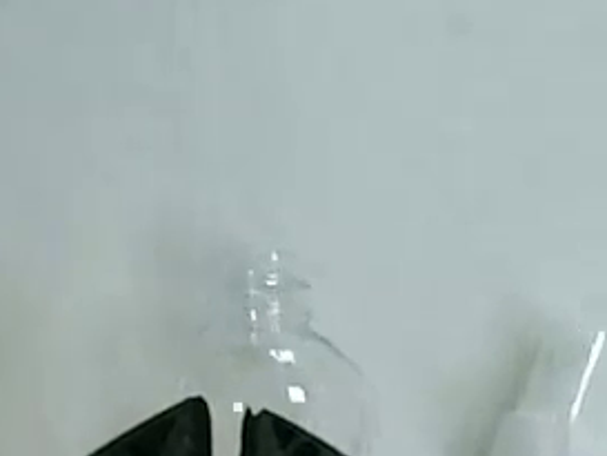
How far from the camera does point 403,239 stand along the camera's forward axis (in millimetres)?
245

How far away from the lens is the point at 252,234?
24.0 centimetres

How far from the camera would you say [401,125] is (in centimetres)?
25.4

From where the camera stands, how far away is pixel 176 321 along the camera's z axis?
230 millimetres

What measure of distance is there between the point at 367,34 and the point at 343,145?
0.102ft

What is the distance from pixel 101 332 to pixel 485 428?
92 millimetres

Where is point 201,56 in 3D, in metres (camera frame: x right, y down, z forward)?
(-0.025, -0.042, 0.252)

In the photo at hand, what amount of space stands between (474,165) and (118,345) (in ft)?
0.324

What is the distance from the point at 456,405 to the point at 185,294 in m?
0.069

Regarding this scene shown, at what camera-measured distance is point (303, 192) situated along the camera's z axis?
0.245 m

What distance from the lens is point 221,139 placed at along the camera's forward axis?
0.246m

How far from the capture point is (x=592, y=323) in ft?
0.805

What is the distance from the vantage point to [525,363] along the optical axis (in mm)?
240

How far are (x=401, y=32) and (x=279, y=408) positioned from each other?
102mm

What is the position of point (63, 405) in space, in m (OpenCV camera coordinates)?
(-0.054, 0.040, 0.221)

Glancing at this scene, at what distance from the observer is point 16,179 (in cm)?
23.5

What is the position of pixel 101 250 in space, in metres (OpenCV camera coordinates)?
(-0.047, 0.005, 0.233)

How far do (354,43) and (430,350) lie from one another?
8.0cm
